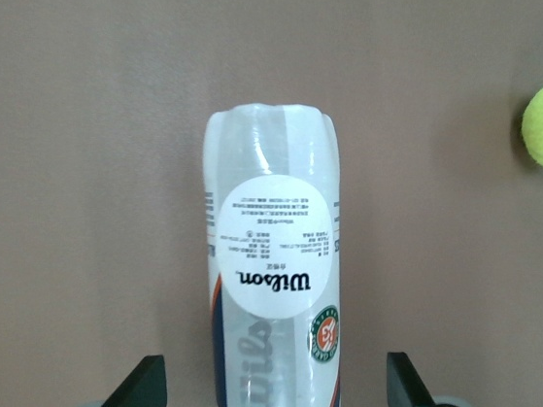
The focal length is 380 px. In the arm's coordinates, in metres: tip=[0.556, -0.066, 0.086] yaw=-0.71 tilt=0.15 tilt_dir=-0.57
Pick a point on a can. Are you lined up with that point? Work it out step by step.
Can: at (272, 309)
Spot straight below the gripper: (272, 339)
Error right in the picture ~ 0.000 m
Error up in the picture ~ 0.015 m
Picture right, in the arm's axes = (cos(yaw), sin(yaw)) = (cos(-0.71), sin(-0.71)) = (0.758, -0.652)
Picture up, in the arm's axes = (-sin(yaw), cos(yaw)) = (0.652, 0.758)
Move = error right * picture right + error up * picture up = 0.000 * (0.758, -0.652) + 0.015 * (0.652, 0.758) = (0.010, 0.011) m
New position = tip + move = (0.556, -0.066) + (0.010, 0.011) = (0.566, -0.055) m
Distance to move = sqrt(0.010**2 + 0.011**2) = 0.015 m
Lined up (within 0.02 m)? 0.015 < 0.02, so yes
